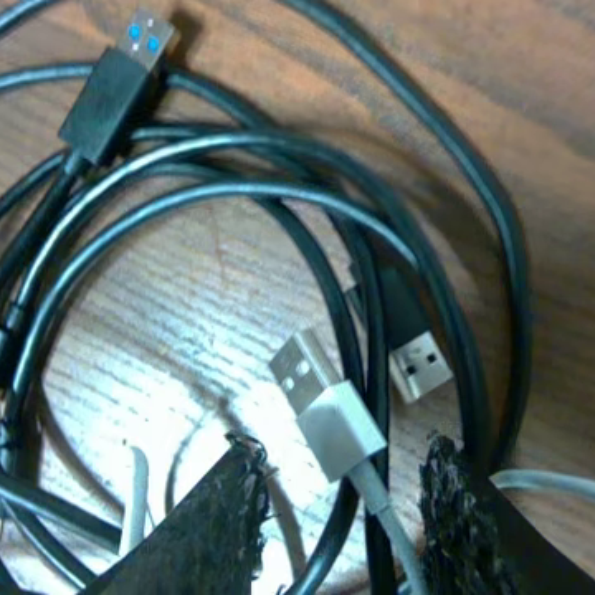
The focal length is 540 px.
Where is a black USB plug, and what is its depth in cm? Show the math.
Position in the image: (123, 81)
Opposite edges: (93, 71), (144, 101)
Span in pixels = sqrt((144 - 93)**2 + (101 - 71)**2) = 59 px
True span ~ 1.5 cm
Depth = focal length * true span / span in pixels = 540 * 1.5 / 59 = 13.7 cm
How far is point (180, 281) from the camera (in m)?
0.143
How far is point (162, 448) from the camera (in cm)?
14.4
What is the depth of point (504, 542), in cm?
6.3
